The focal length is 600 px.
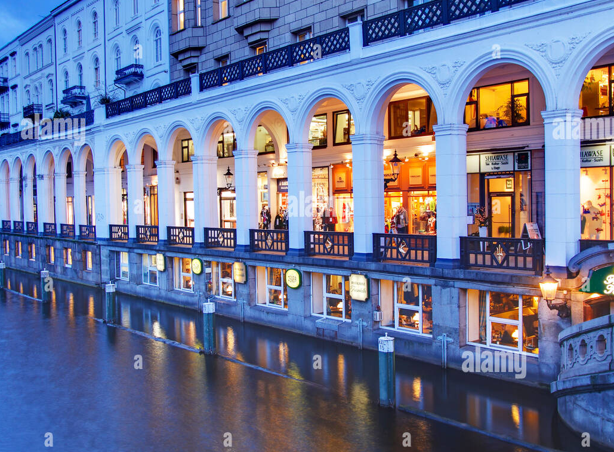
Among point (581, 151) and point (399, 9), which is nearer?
point (581, 151)

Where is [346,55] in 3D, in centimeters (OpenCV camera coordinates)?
(117, -506, 1795)

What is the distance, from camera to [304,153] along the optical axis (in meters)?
20.1

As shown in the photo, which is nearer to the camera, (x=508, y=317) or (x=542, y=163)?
(x=508, y=317)

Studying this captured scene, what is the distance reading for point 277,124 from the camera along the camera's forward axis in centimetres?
2552

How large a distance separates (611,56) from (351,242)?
345 inches

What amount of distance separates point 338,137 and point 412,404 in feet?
46.7

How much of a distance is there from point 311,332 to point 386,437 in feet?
28.3

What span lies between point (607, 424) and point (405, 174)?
540 inches

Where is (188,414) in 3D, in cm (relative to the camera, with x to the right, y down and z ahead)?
(-237, 377, 1202)

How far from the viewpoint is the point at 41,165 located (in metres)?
40.1

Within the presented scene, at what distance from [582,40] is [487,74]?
239 inches

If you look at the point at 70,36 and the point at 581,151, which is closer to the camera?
the point at 581,151

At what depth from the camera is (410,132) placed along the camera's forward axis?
2172cm

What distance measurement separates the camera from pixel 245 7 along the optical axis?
26910 mm

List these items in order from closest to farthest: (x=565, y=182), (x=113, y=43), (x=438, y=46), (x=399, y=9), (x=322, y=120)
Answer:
1. (x=565, y=182)
2. (x=438, y=46)
3. (x=399, y=9)
4. (x=322, y=120)
5. (x=113, y=43)

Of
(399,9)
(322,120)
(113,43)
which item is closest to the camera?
(399,9)

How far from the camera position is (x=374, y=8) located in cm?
2157

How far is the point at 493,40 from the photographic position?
47.4ft

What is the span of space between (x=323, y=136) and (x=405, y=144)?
4595mm

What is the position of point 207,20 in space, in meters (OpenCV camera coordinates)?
(-4.88, -10.05, 29.79)

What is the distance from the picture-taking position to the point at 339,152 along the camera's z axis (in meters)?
24.6

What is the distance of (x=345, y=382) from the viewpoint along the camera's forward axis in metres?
14.2
